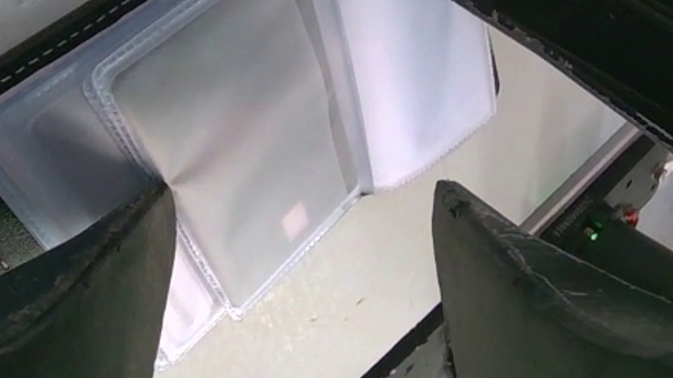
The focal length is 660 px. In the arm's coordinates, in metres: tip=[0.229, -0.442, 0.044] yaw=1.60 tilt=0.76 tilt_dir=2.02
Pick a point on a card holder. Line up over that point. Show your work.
Card holder: pixel (266, 79)
Going straight down, the gripper lands at: (247, 153)
Gap right in the picture: about 0.008 m
Gap up in the picture: about 0.018 m
Picture right, in the arm's axes = (cos(yaw), sin(yaw)) = (cos(1.60), sin(1.60)) = (-0.029, 1.000)
Picture up, in the arm's axes = (-sin(yaw), cos(yaw)) = (-1.000, -0.029)
Move = gap right * picture right + gap up * picture up = 0.008 * (-0.029, 1.000) + 0.018 * (-1.000, -0.029) = (-0.018, 0.007) m
Goal = tip + move = (0.229, -0.442) + (-0.018, 0.007) = (0.211, -0.435) m
Length of the move = sqrt((-0.018)^2 + 0.007^2) = 0.019 m
Lined up before moving (within 0.02 m)? 0.019 < 0.02, so yes
